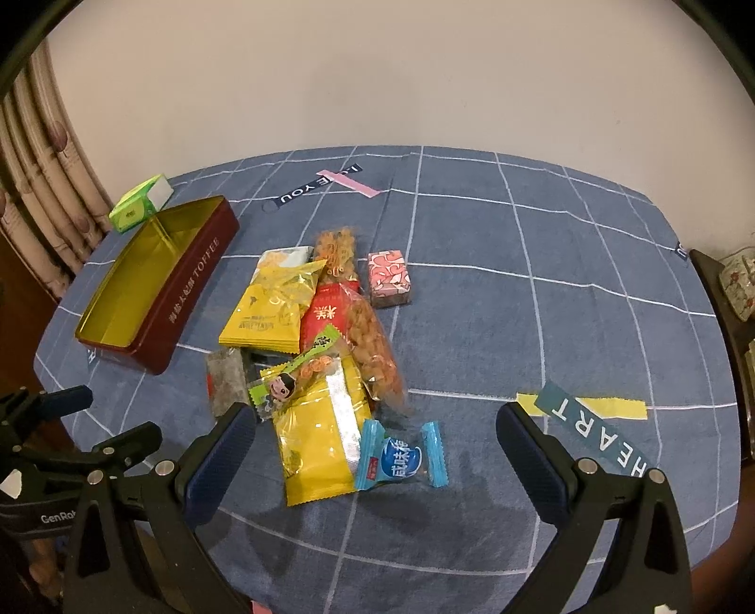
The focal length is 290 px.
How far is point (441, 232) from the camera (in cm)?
29.6
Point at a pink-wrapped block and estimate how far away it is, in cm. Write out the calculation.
Location: (389, 276)
Endpoints: (368, 280), (409, 276)
Size in the image = √((409 − 368)² + (280 − 276)²) = 41 px
Actual size ≈ 3.3 cm
Depth = focal length × actual size / size in the image = 290 × 3.3 / 41 = 23.3 cm
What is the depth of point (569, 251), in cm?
26.6
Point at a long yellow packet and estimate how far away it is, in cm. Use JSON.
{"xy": [318, 457], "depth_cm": 16.5}
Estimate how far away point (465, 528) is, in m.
0.145
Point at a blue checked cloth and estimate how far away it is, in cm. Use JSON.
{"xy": [543, 271], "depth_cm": 25.3}
